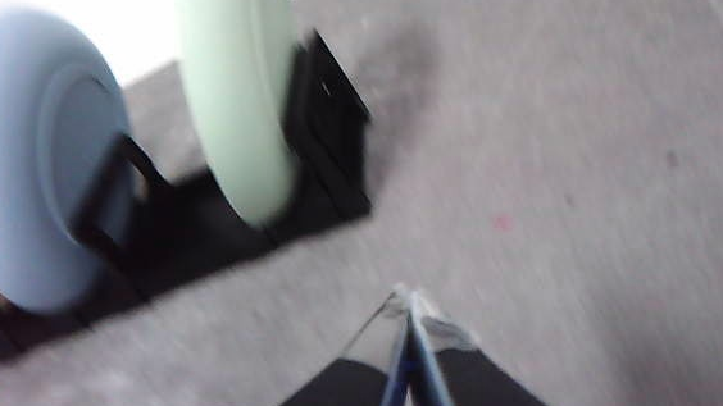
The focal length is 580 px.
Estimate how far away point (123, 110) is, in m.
0.465
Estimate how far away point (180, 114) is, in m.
0.647
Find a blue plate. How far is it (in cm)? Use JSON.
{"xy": [48, 159], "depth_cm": 35.0}
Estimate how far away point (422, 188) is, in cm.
36.6
